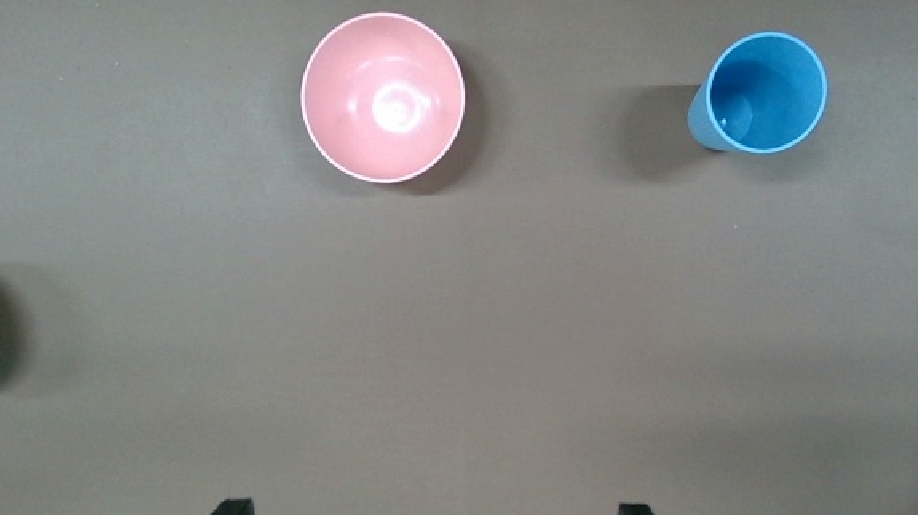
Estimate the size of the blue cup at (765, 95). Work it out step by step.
Real span ≈ 8.7 cm
Opposite edges: (729, 151), (801, 40)
Span in the image = √((801 - 729)² + (151 - 40)²) = 132 px
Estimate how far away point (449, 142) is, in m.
0.501
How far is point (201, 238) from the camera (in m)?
0.579
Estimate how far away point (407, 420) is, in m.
0.586
